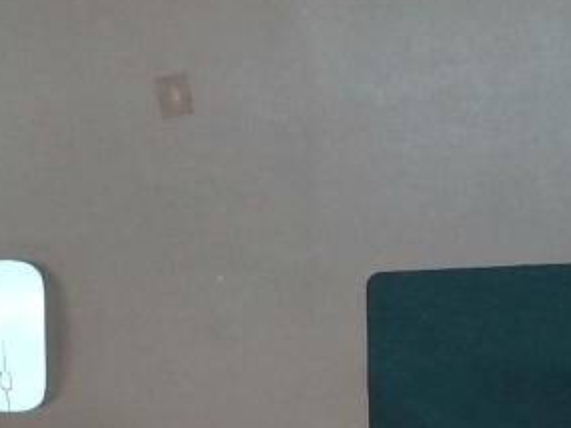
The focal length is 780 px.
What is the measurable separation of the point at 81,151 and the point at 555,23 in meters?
0.35

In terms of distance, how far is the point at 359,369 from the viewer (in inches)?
23.02

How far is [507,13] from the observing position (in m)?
0.59

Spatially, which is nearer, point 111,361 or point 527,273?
point 111,361

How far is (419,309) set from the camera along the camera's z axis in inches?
23.15

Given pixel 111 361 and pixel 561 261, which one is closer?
pixel 111 361

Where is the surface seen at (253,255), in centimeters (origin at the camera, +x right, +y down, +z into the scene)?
(-2.5, 3.1, 57.0)

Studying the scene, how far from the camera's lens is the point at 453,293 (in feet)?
1.94

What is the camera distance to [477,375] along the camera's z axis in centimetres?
59.6

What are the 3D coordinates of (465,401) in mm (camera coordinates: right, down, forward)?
(134, 142, 596)

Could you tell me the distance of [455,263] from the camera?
590mm

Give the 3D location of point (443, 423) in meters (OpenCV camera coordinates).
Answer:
(0.118, 0.159, 0.595)

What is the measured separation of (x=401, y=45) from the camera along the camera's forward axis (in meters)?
0.58

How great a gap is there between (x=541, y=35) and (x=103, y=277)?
1.176ft

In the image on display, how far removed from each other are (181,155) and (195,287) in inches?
3.80

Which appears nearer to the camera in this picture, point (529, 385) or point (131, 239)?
point (131, 239)

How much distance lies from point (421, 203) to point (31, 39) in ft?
0.99

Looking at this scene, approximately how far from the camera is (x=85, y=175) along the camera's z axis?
55.1 cm

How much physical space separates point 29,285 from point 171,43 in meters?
0.20

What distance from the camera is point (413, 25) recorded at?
1.894 feet

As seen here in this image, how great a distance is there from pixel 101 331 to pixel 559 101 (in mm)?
371
